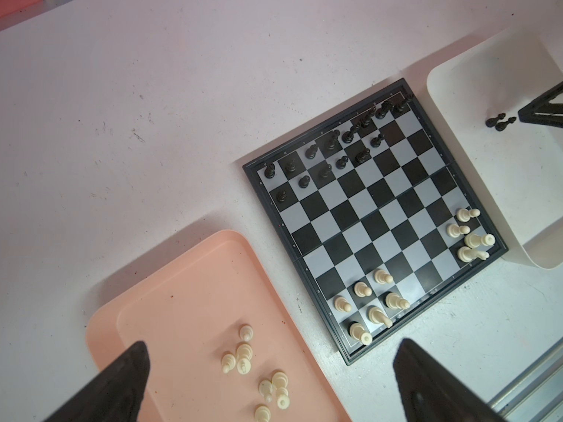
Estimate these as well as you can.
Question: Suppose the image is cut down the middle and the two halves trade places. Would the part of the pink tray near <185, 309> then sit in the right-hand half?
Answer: Yes

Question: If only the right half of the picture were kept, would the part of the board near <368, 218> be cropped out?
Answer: No

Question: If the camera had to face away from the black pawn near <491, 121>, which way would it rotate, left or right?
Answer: Left

